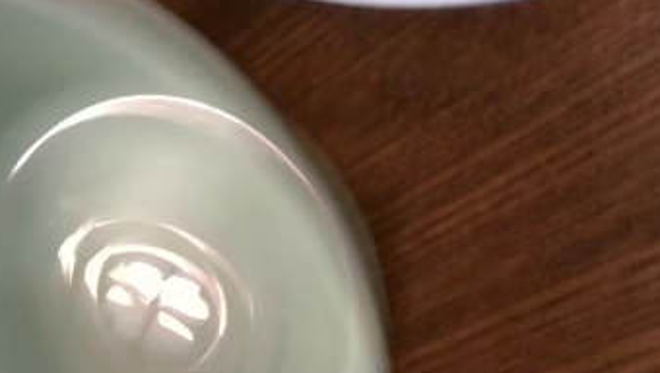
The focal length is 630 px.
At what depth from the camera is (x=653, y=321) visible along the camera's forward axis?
0.339 ft

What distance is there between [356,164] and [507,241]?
3.1 cm

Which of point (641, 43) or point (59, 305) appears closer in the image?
point (641, 43)

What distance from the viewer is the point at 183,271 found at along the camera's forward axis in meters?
0.125

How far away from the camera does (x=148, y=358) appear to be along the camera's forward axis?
0.424ft

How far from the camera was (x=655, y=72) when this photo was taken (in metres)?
0.100

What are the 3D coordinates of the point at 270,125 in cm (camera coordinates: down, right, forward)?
(-1.2, -1.1, 12.0)

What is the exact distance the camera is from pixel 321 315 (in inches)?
4.67

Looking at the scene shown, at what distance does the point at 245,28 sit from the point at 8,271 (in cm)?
7.0

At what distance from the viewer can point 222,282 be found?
123 mm

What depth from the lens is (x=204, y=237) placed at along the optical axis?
0.404 feet

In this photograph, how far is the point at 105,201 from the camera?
0.419 feet

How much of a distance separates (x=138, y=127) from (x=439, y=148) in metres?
0.058

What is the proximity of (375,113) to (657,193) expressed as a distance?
0.166ft

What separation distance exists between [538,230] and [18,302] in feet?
0.347

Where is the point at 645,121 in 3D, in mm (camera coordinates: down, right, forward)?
(-11, 52, 101)

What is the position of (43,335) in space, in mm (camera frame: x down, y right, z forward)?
(31, -59, 134)

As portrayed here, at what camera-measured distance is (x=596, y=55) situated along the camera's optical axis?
10.3cm
